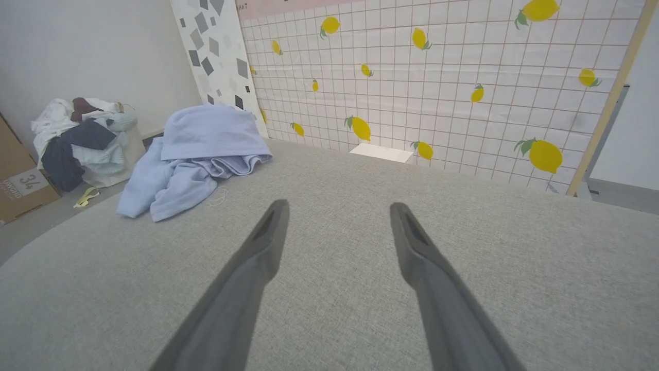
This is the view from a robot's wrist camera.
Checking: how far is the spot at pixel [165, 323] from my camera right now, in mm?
Approximately 210 millimeters
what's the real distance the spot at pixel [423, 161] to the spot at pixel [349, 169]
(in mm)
Approximately 578 millimeters
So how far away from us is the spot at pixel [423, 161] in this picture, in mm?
Approximately 892 millimeters
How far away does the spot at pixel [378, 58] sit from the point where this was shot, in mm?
Approximately 826 millimeters
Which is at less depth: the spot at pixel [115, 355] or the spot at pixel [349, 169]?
The spot at pixel [115, 355]
